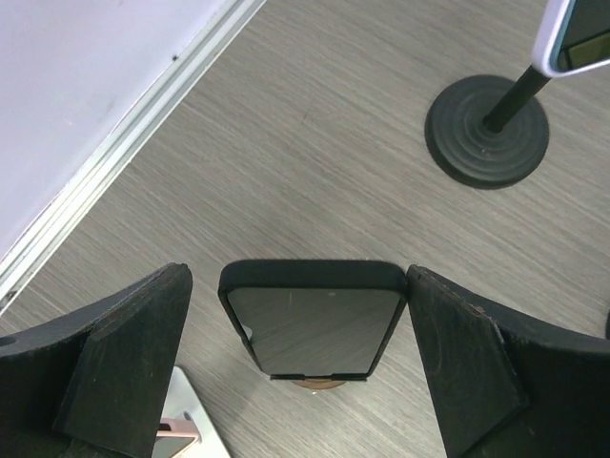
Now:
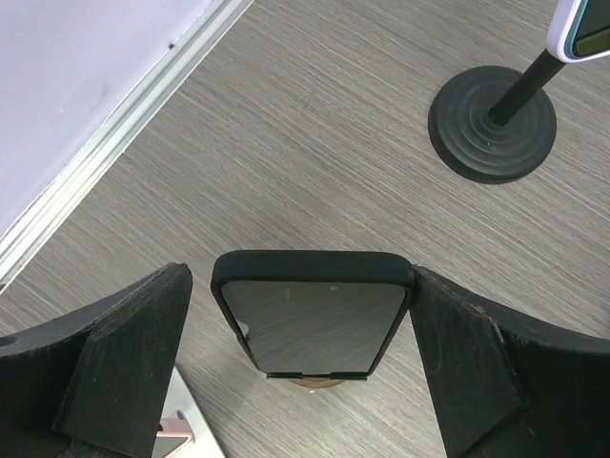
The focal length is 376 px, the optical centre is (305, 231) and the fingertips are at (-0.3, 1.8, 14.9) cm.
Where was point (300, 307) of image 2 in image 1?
[302, 311]
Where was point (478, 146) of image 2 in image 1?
[473, 153]
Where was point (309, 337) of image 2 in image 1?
[308, 340]
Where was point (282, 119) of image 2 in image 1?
[283, 129]
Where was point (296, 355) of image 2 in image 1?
[299, 357]
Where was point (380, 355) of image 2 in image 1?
[378, 357]
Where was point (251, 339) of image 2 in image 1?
[255, 342]
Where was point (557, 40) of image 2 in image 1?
[539, 58]
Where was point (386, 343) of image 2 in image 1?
[383, 346]
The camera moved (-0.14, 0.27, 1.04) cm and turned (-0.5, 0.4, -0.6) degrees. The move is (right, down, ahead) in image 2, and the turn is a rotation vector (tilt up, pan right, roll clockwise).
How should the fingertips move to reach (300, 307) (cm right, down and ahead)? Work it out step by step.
In image 1: (302, 311)
Lens distortion: small
Without the rotation = (302, 311) rotated by (0.5, -0.4, 0.6) degrees = (299, 308)
Parallax in x = 299 − 300 = -1 px, too small to triangulate
Depth by eye ≈ 14.6 cm
Right of the camera = (x − centre x) × depth / focal length = (300 − 305) × 14.6 / 376 = -0.2 cm
Down from the camera = (y − centre y) × depth / focal length = (307 − 231) × 14.6 / 376 = 3.0 cm
From the fingertips = (right, down, depth) − fingertips = (-0.2, 3.0, 14.6) − (-0.3, 1.8, 14.9) = (0.1, 1.2, -0.3) cm
Between the fingers? yes
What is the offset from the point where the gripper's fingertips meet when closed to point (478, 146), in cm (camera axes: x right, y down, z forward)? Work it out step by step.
In image 1: (473, 153)
Lens distortion: small
Without the rotation = (473, 153) rotated by (0.5, -0.4, 0.6) degrees = (471, 152)
Parallax in x = 471 − 478 = -7 px, too small to triangulate
Depth by eye ≈ 32.4 cm
Right of the camera ≈ 15.1 cm
Down from the camera ≈ -7.4 cm
From the fingertips = (right, down, depth) − fingertips = (15.1, -7.4, 32.4) − (-0.3, 1.8, 14.9) = (15.4, -9.2, 17.5) cm
Between the fingers? no
